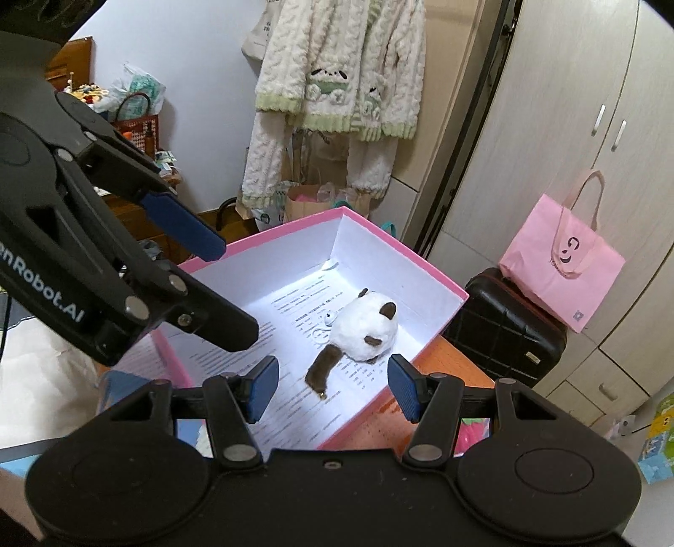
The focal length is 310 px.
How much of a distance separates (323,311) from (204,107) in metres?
1.207

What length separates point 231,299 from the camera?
1.165 feet

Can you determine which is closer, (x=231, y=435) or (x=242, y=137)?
(x=231, y=435)

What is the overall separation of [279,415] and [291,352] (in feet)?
0.264

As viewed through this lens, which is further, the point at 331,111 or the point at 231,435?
the point at 331,111

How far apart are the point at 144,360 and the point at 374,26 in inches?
39.00

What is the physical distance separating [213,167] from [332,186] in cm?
63.2

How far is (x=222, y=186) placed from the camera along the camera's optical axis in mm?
1454

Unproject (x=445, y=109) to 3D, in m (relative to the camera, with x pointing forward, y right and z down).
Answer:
(0.909, 0.395, -0.636)

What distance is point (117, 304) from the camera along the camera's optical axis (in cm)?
6.3

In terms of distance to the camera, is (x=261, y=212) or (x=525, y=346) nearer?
(x=525, y=346)

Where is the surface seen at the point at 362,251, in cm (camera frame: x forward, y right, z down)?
(41.9, 4.0, -5.4)

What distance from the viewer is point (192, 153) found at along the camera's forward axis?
4.019 feet

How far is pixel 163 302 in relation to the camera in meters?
0.086

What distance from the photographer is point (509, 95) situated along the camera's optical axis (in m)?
0.663

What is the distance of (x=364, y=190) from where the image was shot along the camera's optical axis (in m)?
1.184

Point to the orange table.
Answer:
(447,370)

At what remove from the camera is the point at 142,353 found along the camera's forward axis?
0.994 ft
